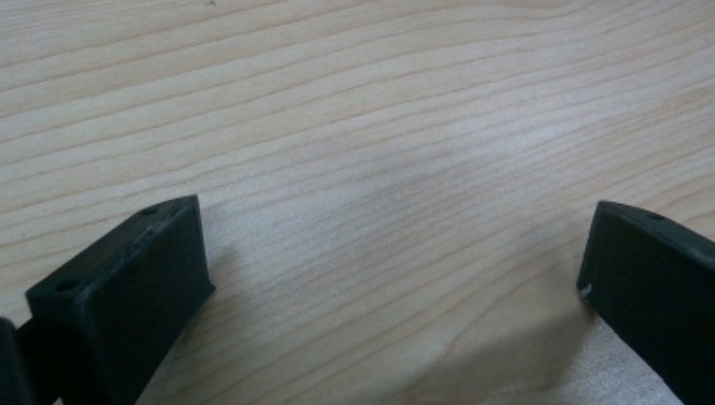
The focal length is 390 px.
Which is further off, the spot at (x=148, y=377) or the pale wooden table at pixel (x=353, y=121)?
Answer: The pale wooden table at pixel (x=353, y=121) is further.
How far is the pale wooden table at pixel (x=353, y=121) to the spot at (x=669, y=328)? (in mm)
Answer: Just about 88 millimetres.
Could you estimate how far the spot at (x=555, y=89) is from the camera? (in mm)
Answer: It's roughly 125 millimetres from the lens.
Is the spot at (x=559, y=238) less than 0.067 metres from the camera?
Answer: no
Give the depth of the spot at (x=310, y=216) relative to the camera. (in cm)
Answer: About 10.6 centimetres from the camera.
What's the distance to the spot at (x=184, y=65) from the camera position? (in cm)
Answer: Depth: 12.6 centimetres.
